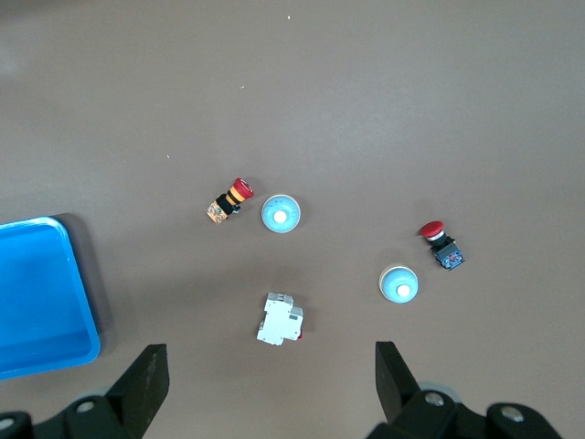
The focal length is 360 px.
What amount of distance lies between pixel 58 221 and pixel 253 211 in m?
0.32

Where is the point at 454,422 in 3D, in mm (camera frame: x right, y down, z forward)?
(44, 56, 97)

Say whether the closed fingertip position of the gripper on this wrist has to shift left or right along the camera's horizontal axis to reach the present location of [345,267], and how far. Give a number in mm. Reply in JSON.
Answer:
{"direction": "right", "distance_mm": 99}

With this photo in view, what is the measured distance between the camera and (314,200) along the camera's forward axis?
1.939ft

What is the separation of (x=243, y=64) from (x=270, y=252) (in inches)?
12.16

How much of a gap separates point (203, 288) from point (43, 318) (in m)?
0.30

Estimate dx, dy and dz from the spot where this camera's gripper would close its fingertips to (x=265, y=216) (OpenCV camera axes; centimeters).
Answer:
(-3.6, -6.7, 40.1)

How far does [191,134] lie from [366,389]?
0.54 m

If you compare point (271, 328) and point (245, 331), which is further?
point (245, 331)

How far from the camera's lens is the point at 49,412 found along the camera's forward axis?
2.166 ft

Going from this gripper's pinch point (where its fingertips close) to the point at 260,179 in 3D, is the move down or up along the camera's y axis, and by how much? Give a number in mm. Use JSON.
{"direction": "up", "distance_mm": 128}

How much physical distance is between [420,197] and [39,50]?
0.66 m

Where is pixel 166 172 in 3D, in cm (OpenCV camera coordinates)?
(-21.3, -8.1, 58.8)

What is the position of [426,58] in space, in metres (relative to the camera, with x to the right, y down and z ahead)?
(0.207, -0.255, 0.552)

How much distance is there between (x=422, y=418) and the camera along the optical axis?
96mm

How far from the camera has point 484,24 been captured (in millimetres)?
542

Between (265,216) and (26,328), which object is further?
(26,328)

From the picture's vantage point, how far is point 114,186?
1.946ft

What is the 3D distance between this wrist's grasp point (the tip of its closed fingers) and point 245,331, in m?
0.49

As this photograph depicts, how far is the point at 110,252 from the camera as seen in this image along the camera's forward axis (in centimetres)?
61.1

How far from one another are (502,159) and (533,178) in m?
0.06

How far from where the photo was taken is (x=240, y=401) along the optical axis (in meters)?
0.65

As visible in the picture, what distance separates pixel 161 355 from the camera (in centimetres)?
14.4

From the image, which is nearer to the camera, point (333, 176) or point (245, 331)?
point (333, 176)

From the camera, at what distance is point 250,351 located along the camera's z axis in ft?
2.08
